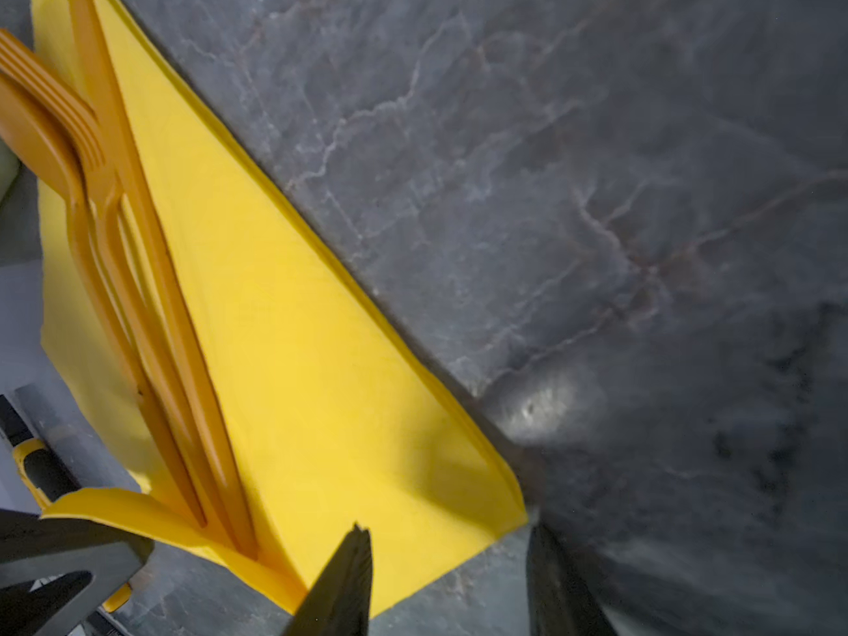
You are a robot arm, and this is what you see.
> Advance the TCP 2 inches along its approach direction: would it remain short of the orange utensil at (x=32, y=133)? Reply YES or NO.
YES
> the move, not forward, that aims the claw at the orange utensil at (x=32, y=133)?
That's 5.3 inches left and 2.7 inches up.
